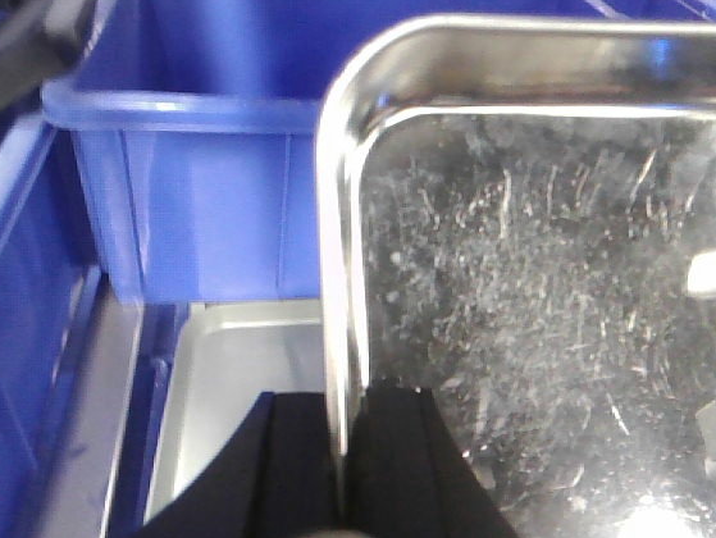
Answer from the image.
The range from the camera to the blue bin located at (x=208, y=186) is 39.9 centimeters.
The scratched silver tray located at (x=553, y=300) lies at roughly 17.9 centimeters from the camera.
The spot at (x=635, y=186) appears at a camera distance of 18.6 centimeters.
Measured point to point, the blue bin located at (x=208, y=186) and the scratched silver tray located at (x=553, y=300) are 27.3 centimeters apart.
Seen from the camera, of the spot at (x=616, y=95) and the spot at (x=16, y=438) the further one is the spot at (x=16, y=438).
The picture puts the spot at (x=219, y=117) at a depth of 35.2 centimeters.
